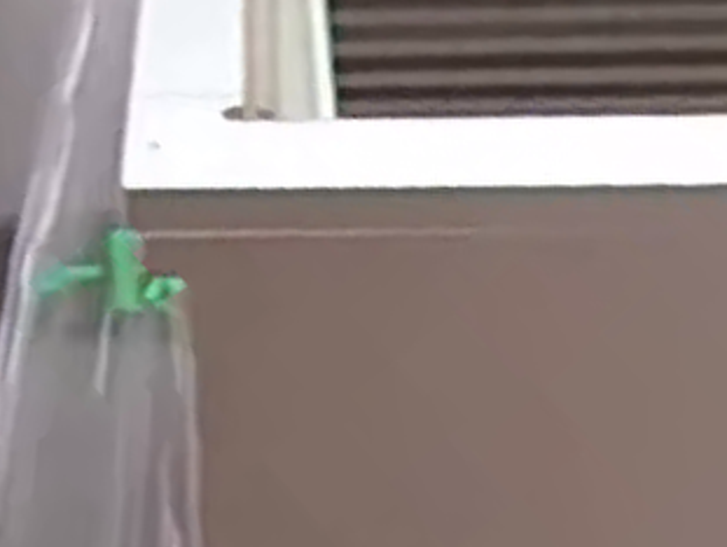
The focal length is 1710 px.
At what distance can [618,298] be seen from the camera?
1.850 ft

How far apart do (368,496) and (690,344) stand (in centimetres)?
12.4

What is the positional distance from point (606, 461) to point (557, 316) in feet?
0.239

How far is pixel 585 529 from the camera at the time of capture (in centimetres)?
62.5

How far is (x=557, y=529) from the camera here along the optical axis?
0.625 meters

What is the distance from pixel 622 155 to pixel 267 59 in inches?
3.79

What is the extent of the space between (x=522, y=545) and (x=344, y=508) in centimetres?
7.0

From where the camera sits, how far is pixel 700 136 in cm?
41.3

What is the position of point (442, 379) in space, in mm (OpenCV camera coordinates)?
(27, 36, 577)

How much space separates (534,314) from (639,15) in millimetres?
138

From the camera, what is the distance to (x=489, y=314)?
56.0 cm

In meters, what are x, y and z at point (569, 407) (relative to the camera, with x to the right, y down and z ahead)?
(0.071, 0.046, 0.593)

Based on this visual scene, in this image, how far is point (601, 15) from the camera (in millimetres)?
632

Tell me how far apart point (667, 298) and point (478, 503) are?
105 millimetres

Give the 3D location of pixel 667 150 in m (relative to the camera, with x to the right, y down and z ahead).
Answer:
(0.071, -0.029, 0.408)

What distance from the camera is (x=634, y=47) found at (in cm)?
64.5

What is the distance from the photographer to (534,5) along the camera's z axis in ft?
2.053

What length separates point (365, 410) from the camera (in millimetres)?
579
